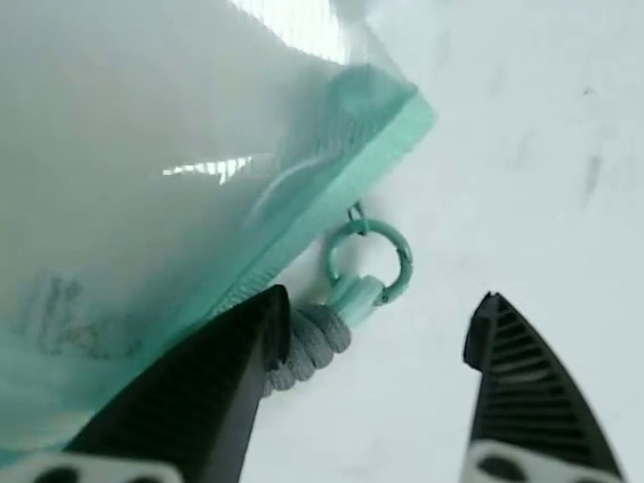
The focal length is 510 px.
1. Next: the spot at (155, 296) or the spot at (571, 194), which is closer to the camera?
The spot at (155, 296)
2. How far back from the lens is the spot at (319, 107)? [cm]
13.0 centimetres
3. What's the camera depth reading for the spot at (115, 195)? [cm]
11.7 centimetres
4. Range to the spot at (55, 113)? [cm]
10.9 centimetres
5. Which lies at the greater depth: the spot at (296, 370) or the spot at (460, 330)?
The spot at (460, 330)
6. how far is the spot at (55, 113) from the spot at (115, 195) in real life
[cm]
2.1 centimetres
